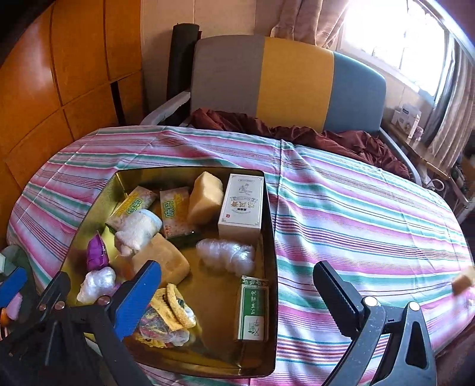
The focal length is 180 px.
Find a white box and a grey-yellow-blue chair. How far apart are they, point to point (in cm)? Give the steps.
White box: at (242, 206), depth ≈ 23.0 cm
Grey-yellow-blue chair: at (291, 86), depth ≈ 74.7 cm
Offset across the image ≈ 67.1 cm
Depth offset = 74.7 − 23.0 = 51.7 cm
Total distance = √(offset across the image² + depth offset²) = √(67.1² + 51.7²) = 84.7 cm
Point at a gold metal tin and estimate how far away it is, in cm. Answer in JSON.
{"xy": [213, 302], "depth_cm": 20.0}
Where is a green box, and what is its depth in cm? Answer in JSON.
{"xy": [252, 307], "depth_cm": 16.1}
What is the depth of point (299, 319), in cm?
18.2
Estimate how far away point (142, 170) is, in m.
0.289
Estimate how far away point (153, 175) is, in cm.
29.6
